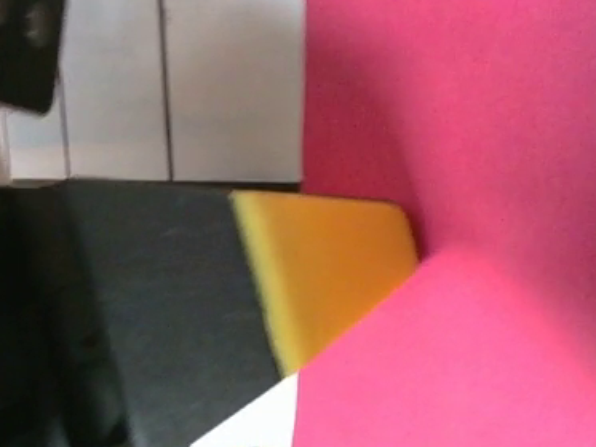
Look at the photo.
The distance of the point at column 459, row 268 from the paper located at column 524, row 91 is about 4 centimetres.
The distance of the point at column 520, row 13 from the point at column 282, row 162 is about 7 centimetres.
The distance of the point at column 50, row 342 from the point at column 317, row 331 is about 5 centimetres.
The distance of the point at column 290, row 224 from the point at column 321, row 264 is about 1 centimetre.
